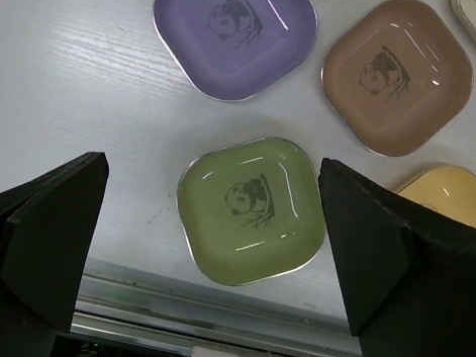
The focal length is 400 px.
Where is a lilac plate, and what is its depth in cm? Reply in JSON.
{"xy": [236, 15], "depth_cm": 41.7}
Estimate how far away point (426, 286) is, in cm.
6.9
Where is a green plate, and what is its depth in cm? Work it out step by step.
Pixel: (248, 196)
Edges: (234, 147), (270, 276)
Apparent size = √((270 - 234)² + (276 - 147)²) = 134 px
Physical size ≈ 14.0 cm
Depth = focal length · physical size / apparent size = 400 · 14.0 / 134 = 41.8 cm
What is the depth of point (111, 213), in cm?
42.3
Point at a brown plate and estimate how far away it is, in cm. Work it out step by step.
Pixel: (398, 75)
Edges: (346, 119), (451, 33)
Apparent size = √((451 - 346)² + (119 - 33)²) = 136 px
Physical size ≈ 13.7 cm
Depth = focal length · physical size / apparent size = 400 · 13.7 / 136 = 40.3 cm
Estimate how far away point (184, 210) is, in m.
0.409
